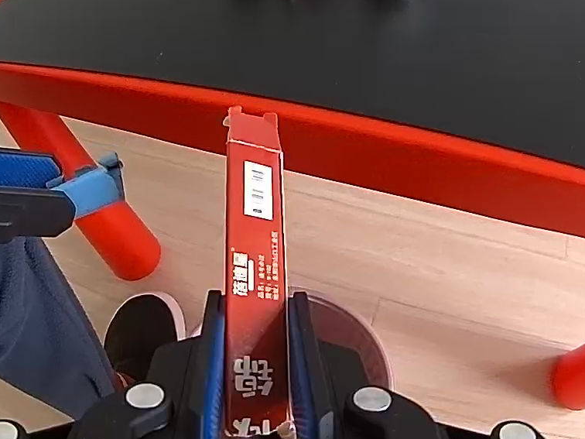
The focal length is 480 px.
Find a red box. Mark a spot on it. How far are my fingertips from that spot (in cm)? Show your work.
Where the fingertips would meet: pixel (256, 321), depth ≈ 12.9 cm
Red box: pixel (254, 392), depth ≈ 10.5 cm
Forward = object depth − fingertip depth = 10.5 − 12.9 = -2.4 cm
Right of the fingertips ≈ 0.0 cm
Down from the fingertips ≈ 1.1 cm
Straight-line distance = √(forward² + right² + down²) = √((-2.4)² + 0.0² + 1.1²) = 2.6 cm
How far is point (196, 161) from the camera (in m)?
0.822
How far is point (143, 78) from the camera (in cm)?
26.1
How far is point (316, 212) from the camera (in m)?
0.729
